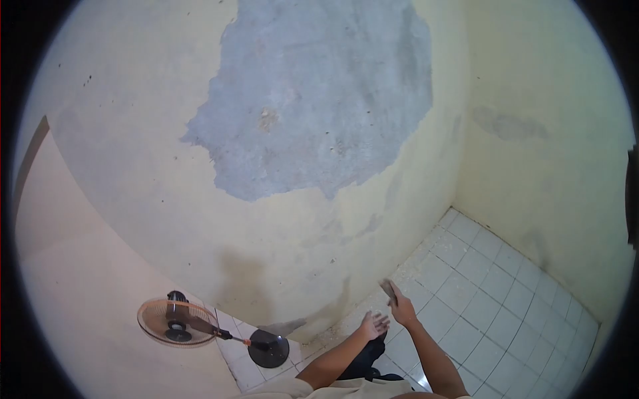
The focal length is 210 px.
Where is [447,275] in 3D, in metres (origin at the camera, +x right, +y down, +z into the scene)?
(0.998, 0.648, 1.402)

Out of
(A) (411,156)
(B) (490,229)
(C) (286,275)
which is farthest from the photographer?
(B) (490,229)

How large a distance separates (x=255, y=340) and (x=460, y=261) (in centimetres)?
186.5

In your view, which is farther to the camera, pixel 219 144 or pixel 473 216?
pixel 473 216

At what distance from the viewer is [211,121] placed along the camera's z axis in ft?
1.217

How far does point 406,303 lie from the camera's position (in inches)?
22.31

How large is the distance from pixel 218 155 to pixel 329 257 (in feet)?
2.115

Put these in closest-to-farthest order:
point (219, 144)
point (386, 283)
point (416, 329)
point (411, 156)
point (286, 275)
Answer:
point (219, 144) < point (416, 329) < point (386, 283) < point (286, 275) < point (411, 156)

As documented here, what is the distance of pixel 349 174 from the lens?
2.349 ft

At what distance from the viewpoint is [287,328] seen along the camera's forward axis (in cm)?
94.7

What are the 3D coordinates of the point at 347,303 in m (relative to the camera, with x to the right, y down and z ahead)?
(0.147, 0.745, 1.301)

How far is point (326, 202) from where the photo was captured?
705 mm

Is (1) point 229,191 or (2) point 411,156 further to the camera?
(2) point 411,156

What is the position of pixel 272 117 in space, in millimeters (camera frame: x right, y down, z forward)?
(-131, -195, 459)

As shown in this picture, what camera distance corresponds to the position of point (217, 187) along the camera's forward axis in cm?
45.0

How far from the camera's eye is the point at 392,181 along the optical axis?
0.922m

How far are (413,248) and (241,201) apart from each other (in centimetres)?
155.7

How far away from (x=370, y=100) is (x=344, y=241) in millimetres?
583

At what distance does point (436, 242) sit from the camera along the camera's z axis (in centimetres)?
166.0

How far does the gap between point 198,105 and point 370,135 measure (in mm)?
554

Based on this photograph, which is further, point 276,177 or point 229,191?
point 276,177

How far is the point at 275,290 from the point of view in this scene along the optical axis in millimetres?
745

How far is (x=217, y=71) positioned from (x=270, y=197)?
362 mm
